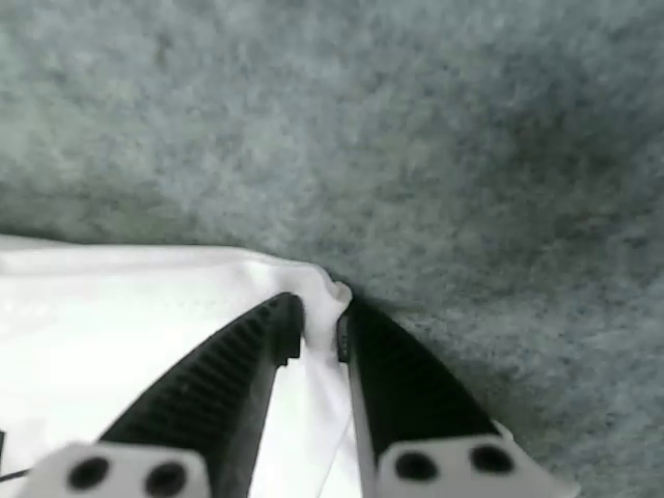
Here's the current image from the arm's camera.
What is the true 3D distance from point [596, 457] to point [474, 39] (millimeters)? Format: JSON
Answer: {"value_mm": 146}
In terms of distance to the camera, which is greater: point [596, 457] or point [198, 243]? Format: JSON
Answer: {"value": "point [596, 457]"}
How much distance separates the camera from point [271, 46] (millimeters)? Format: JSON
Answer: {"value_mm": 89}
Quick one: depth of point [448, 293] (millimeters)? Format: JSON
Answer: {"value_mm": 121}
Report the depth value at point [244, 181]. Answer in millimeters. Format: JSON
Answer: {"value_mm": 108}
What's the distance to point [554, 396] from the camera position (millimeters)? Format: JSON
Answer: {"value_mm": 142}
